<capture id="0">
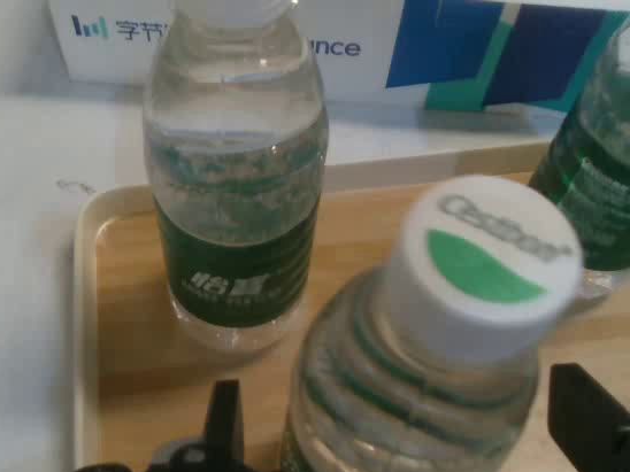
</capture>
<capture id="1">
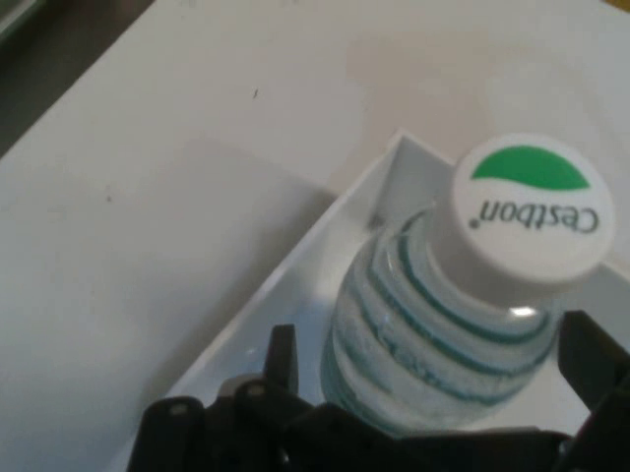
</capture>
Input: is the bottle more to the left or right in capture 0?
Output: right
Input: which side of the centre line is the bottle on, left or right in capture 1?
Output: right
